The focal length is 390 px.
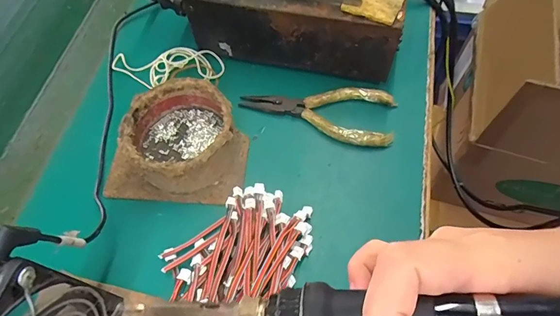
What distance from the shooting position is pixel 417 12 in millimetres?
397

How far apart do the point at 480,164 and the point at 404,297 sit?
63.4 cm

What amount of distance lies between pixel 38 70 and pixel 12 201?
5.44 inches

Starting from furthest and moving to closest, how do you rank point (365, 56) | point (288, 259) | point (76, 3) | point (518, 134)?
point (518, 134)
point (76, 3)
point (365, 56)
point (288, 259)

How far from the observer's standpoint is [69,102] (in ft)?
1.134

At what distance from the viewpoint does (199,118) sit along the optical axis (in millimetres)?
335

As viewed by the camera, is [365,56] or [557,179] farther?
[557,179]

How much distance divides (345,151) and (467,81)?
55.6cm

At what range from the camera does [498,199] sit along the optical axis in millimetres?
757

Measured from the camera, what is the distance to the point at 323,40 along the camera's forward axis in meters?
0.319

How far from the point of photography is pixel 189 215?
0.301 m

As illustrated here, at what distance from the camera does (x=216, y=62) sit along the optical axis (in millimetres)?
369

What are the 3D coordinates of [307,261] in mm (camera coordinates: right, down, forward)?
(20, 74, 280)

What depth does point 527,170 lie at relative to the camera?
2.159ft

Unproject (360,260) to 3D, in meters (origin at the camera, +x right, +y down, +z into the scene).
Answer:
(0.040, 0.051, 0.194)

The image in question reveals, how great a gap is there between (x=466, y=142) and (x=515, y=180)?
13.4 centimetres

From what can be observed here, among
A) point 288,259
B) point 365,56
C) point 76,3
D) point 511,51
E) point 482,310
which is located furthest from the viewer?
point 511,51

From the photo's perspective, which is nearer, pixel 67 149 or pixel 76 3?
pixel 67 149

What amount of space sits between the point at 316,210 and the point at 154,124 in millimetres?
157

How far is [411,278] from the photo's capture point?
5.09 inches

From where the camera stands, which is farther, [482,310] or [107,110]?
[107,110]

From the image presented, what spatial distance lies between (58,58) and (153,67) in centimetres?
10.3

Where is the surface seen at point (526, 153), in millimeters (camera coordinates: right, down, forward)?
(394, -7, 623)
